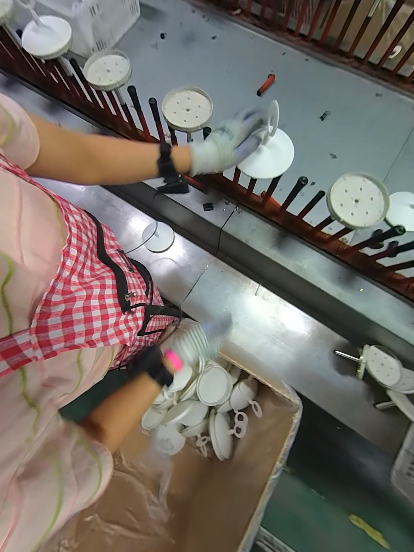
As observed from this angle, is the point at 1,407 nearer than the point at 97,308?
Yes

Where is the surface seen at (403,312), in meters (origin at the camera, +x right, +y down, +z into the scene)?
(0.519, 0.097, 0.481)

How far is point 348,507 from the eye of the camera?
1.02 meters

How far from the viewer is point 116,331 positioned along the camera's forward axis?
0.26m

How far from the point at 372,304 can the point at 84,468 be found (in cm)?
66.2

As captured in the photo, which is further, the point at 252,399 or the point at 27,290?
the point at 252,399

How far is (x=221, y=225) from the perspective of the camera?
553 millimetres

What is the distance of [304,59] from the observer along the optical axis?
66.1 cm

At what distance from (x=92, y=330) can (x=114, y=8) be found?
3.771ft

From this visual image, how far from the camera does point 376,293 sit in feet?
1.61

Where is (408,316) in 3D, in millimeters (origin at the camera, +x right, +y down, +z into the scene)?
(528, 107, 479)

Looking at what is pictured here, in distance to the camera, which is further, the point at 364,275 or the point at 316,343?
the point at 316,343

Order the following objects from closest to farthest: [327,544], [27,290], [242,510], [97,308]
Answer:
[27,290]
[97,308]
[242,510]
[327,544]

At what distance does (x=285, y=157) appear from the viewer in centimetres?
35.9

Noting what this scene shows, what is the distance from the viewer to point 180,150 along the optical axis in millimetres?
352

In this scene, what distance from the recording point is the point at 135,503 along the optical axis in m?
0.63

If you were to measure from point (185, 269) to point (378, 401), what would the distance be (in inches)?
30.77

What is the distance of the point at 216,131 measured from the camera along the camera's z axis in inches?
13.91

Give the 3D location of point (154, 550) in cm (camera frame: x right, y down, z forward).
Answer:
(-15.8, 82.2, 54.6)

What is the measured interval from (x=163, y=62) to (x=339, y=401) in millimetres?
1357

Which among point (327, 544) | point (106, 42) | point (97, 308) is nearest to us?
point (97, 308)

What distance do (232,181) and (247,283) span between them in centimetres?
35.4

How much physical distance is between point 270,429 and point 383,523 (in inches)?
51.92
